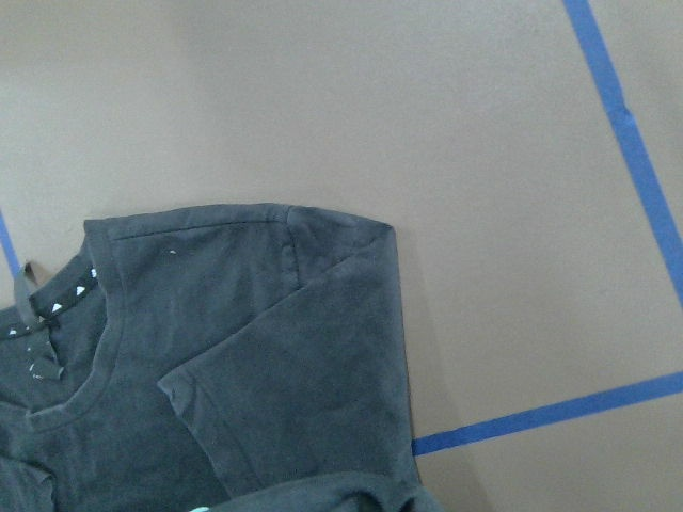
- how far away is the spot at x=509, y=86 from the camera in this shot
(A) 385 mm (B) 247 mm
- (B)
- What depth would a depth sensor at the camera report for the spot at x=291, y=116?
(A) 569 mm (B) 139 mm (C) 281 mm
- (C)
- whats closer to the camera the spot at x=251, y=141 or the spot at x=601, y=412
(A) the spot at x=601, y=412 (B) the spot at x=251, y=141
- (A)
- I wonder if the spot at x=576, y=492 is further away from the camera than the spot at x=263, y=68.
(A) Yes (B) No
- (B)
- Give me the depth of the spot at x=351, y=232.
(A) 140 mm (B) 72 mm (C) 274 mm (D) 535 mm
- (C)
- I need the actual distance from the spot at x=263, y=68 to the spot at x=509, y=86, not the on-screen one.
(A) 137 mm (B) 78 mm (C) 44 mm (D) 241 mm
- (A)
